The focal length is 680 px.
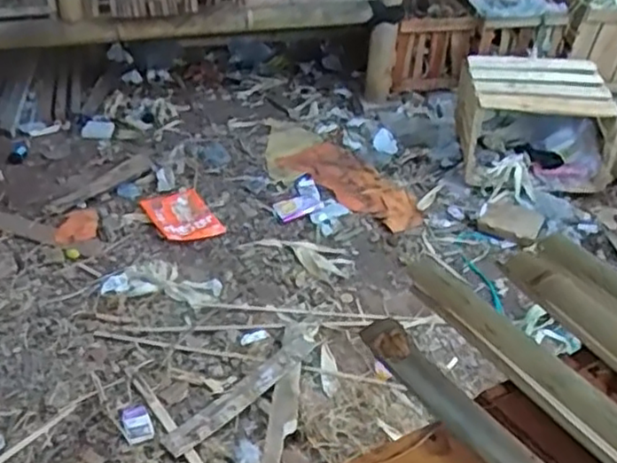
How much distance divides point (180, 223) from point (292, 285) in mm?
492

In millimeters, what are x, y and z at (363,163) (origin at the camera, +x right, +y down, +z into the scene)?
(221, -277, 2798)

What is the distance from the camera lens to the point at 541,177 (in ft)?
8.41

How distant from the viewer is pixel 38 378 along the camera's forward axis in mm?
1790

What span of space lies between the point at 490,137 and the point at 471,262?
1.982 ft

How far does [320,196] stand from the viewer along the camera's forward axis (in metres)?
2.59

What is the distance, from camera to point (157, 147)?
2841 mm

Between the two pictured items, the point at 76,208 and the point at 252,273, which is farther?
the point at 76,208

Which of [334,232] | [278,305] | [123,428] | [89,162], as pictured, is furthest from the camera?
[89,162]

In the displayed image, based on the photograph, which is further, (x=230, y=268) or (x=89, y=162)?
(x=89, y=162)

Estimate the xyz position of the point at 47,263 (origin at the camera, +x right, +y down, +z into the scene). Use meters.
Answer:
(-0.865, 0.107, 2.200)

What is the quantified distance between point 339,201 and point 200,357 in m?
0.93

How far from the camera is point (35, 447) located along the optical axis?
1617mm

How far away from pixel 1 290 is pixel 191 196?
787 millimetres

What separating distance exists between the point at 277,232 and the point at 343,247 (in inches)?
9.56

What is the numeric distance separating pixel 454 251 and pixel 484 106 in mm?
535

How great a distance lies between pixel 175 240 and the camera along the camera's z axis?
233.4cm

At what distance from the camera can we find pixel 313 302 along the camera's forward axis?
210.4 centimetres

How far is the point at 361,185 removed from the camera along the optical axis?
2.67 m

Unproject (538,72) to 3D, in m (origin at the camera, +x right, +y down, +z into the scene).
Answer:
(0.835, -0.578, 2.538)

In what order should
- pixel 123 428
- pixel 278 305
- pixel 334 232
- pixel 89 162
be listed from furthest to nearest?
pixel 89 162
pixel 334 232
pixel 278 305
pixel 123 428

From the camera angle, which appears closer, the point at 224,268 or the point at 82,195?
the point at 224,268

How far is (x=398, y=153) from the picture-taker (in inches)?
111.80
